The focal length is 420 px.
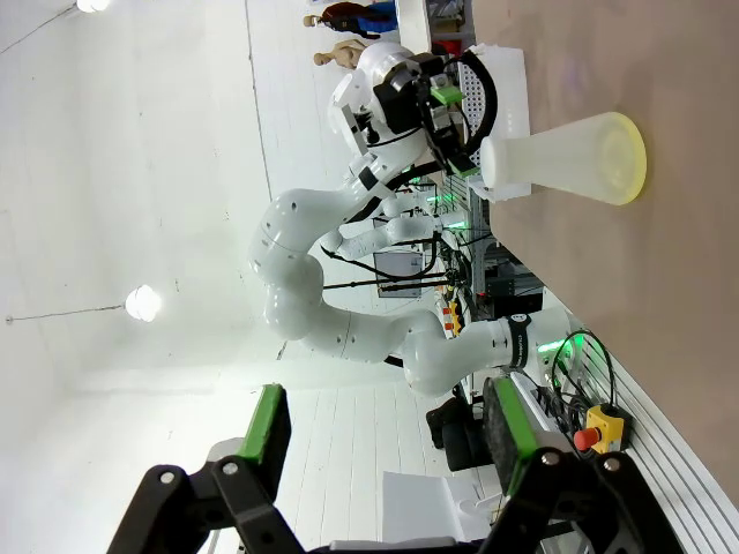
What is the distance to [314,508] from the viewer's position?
248.6 cm

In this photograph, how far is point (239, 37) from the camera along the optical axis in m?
3.624

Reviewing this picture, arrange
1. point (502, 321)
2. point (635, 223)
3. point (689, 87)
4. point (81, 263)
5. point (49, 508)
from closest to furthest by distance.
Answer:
1. point (689, 87)
2. point (635, 223)
3. point (502, 321)
4. point (49, 508)
5. point (81, 263)

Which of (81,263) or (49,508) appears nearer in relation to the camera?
(49,508)

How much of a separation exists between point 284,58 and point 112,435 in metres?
3.993

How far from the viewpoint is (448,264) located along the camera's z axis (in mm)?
2449

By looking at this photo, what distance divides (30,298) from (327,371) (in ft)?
10.148

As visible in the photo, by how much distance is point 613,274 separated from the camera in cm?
46.3

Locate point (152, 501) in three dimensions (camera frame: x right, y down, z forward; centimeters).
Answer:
(-5.2, 5.1, 7.9)

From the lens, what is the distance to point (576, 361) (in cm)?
85.1

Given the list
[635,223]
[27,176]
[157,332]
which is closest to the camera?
[635,223]

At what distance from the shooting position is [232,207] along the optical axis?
424.1 cm

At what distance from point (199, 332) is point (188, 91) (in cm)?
270.6

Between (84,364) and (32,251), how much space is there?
138.7cm

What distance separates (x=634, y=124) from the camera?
363 mm

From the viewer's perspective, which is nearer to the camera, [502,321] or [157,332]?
[502,321]

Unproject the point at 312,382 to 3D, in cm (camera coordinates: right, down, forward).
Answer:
(-57.4, 91.1, 374.9)

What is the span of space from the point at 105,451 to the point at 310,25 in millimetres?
4306

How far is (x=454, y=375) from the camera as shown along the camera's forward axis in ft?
2.829

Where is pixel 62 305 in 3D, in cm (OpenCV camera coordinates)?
(-325.1, 22.2, 349.5)

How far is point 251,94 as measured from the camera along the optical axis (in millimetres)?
3870

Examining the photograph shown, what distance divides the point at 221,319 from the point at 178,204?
4.640 ft

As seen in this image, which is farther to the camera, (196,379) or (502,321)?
(196,379)
